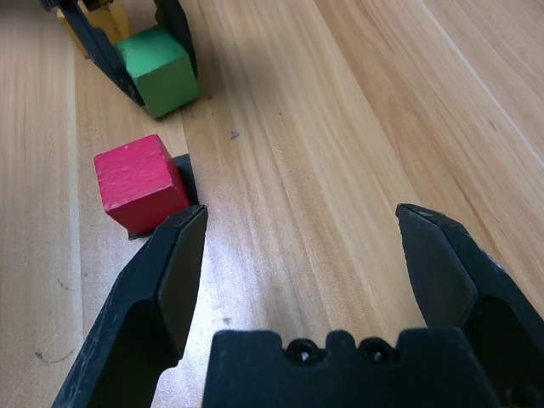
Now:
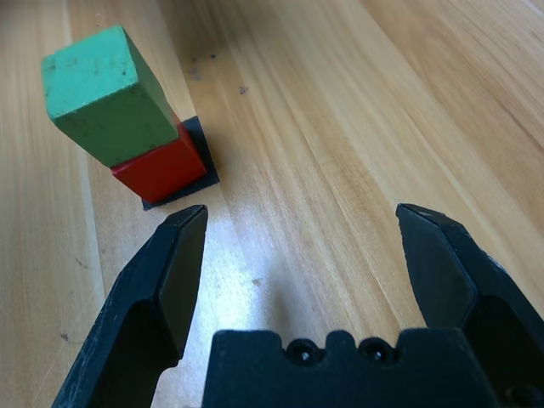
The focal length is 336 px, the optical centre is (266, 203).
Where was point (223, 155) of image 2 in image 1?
[209, 196]
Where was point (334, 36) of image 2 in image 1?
[322, 95]
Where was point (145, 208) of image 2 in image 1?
[130, 238]
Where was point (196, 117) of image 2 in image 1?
[188, 155]
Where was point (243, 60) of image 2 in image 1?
[237, 106]
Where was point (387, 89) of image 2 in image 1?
[362, 153]
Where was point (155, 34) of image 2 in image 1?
hidden
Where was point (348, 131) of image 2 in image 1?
[324, 188]
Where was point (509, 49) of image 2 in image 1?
[469, 133]
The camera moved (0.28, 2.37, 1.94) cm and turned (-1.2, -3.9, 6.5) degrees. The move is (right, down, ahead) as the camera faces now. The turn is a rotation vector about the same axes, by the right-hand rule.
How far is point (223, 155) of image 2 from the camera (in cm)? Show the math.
In image 1: (209, 196)
Lens distortion: small
With the camera's turn undone = (209, 196) rotated by (1.2, 3.9, -6.5) degrees = (231, 194)
Disparity in y = 194 - 155 = 39 px
Pixels from centre = 194 - 203 = -9 px
Depth = (focal length · move down - pixels from centre · move ahead) / disparity = (336 · 2.37 - (-9) · 1.94) / 39 = (796.32 - (-17.46)) / 39 = 813.78 / 39 = 20.9 cm
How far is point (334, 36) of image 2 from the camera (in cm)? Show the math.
In image 1: (322, 95)
Lens distortion: small
With the camera's turn undone = (322, 95) rotated by (1.2, 3.9, -6.5) degrees = (333, 79)
Disparity in y = 79 - 36 = 43 px
Pixels from centre = 79 - 203 = -124 px
Depth = (focal length · move down - pixels from centre · move ahead) / disparity = (336 · 2.37 - (-124) · 1.94) / 43 = (796.32 - (-240.56)) / 43 = 1036.88 / 43 = 24.1 cm
